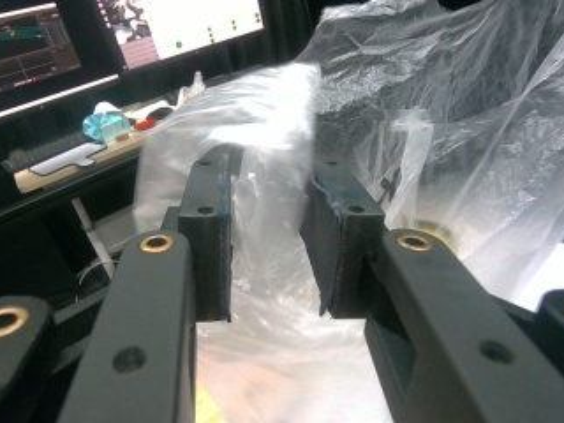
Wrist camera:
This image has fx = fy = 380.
range to pixel (265, 55) (feet):
5.6
range to pixel (92, 29) (feet):
4.2
range to pixel (67, 37) (feet):
4.0
range to pixel (2, 238) (feet):
4.5
range to pixel (50, 96) (feet):
4.1
